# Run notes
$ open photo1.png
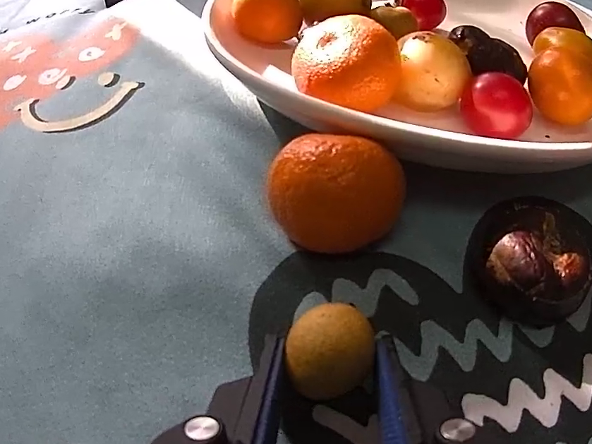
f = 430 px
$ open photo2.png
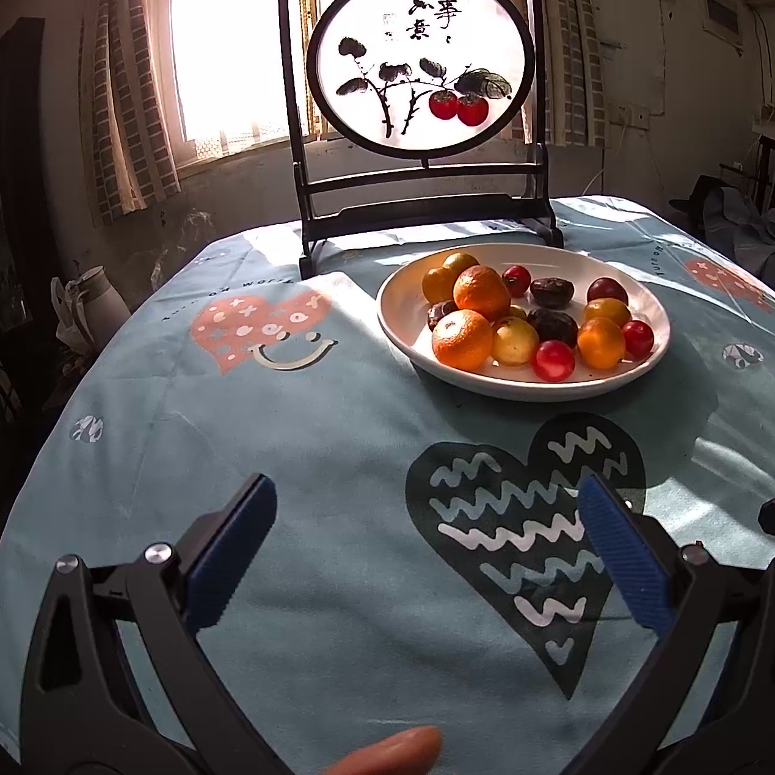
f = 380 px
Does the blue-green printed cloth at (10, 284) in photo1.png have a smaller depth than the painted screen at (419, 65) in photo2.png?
Yes.
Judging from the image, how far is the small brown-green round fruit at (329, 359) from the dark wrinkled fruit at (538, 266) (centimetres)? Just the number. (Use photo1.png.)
7.0
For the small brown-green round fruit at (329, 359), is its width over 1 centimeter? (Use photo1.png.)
Yes.
